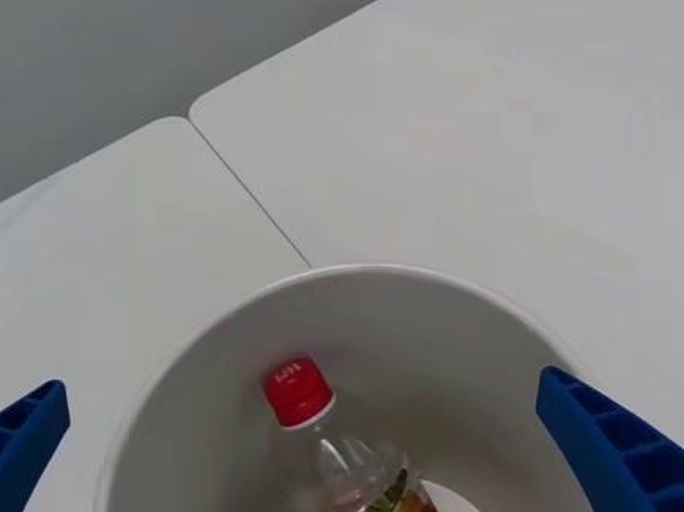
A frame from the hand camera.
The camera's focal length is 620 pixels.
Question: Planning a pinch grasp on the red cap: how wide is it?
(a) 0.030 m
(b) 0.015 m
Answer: a

